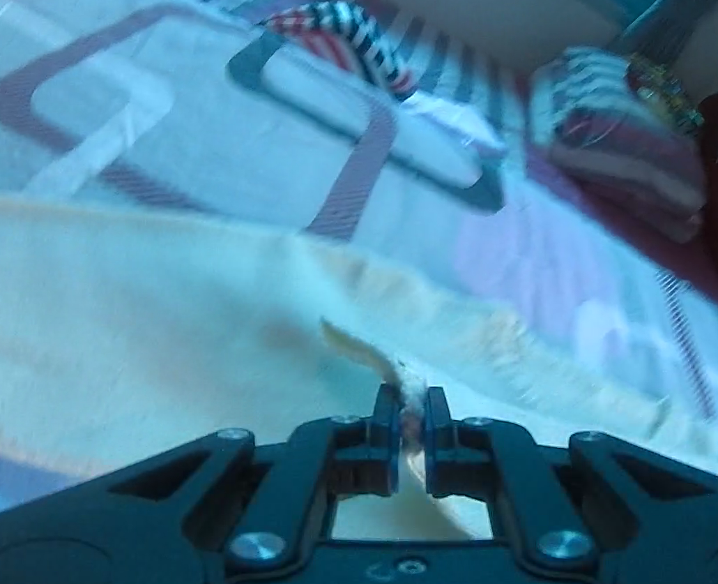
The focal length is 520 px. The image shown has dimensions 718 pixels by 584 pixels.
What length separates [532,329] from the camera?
322 millimetres

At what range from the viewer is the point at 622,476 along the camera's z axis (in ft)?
0.247

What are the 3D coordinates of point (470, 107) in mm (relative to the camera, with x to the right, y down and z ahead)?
(265, -448, 1180)

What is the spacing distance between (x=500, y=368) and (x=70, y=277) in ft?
0.741

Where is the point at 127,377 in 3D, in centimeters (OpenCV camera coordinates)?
(-9.3, 3.4, 19.1)

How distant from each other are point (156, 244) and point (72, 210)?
0.049 meters

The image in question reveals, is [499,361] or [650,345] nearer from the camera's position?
[499,361]

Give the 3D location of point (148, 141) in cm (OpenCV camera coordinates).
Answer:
(-12.8, -8.8, 28.4)

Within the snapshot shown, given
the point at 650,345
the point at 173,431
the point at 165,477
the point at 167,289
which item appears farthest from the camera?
the point at 650,345

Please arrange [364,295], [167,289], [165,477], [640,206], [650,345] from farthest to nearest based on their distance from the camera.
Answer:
1. [640,206]
2. [650,345]
3. [364,295]
4. [167,289]
5. [165,477]

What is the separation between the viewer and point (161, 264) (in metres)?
0.235

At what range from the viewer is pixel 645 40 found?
4.920ft

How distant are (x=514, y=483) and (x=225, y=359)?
0.535ft

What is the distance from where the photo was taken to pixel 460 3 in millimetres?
1623

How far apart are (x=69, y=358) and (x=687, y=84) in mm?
2110

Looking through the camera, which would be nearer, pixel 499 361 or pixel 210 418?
pixel 210 418

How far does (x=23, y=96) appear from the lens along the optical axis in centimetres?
25.8

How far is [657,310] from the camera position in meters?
0.422

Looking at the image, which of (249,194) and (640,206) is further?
(640,206)

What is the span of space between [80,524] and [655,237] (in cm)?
145.4

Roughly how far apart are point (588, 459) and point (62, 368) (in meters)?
0.185

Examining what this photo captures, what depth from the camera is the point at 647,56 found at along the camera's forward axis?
1.539 metres

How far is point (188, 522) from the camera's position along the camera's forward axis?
68mm
